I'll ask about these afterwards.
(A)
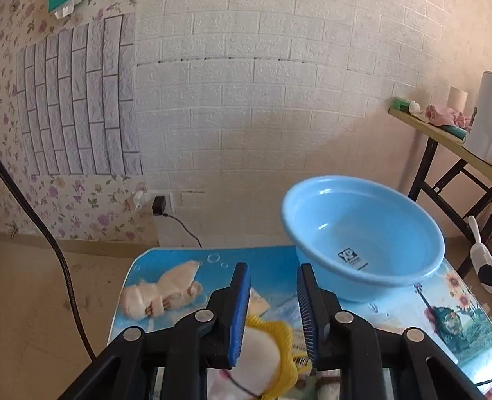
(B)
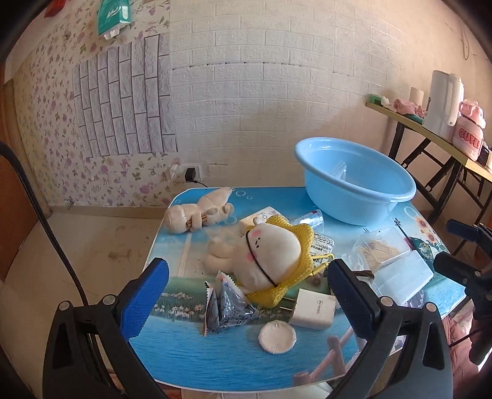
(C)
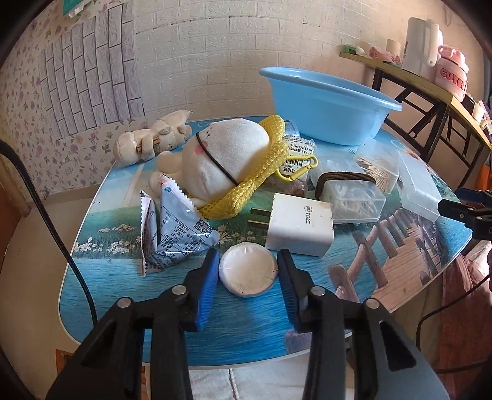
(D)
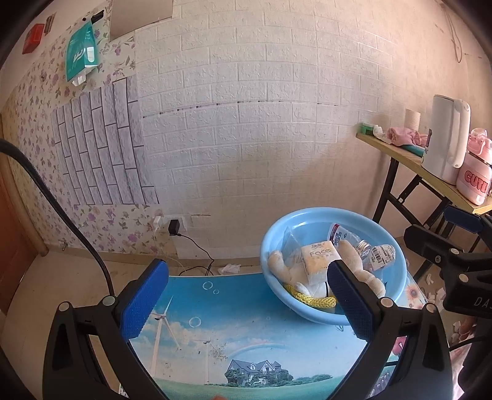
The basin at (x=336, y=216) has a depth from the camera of 14.4 inches.
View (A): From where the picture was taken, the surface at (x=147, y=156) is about 31.6 inches away.
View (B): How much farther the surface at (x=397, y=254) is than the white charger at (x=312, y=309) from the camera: 2.4 inches.
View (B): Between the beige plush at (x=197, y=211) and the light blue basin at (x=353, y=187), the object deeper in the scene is the beige plush.
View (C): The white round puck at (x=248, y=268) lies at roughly 4.5 inches from the camera.
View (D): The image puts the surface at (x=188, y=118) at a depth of 24.6 inches.
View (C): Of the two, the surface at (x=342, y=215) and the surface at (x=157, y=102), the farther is the surface at (x=157, y=102).
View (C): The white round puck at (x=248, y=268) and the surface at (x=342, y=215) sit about 3.2 inches from each other.
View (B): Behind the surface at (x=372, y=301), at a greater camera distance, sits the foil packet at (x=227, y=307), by 4.3 inches.
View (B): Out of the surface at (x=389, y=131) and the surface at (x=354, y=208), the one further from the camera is the surface at (x=389, y=131).
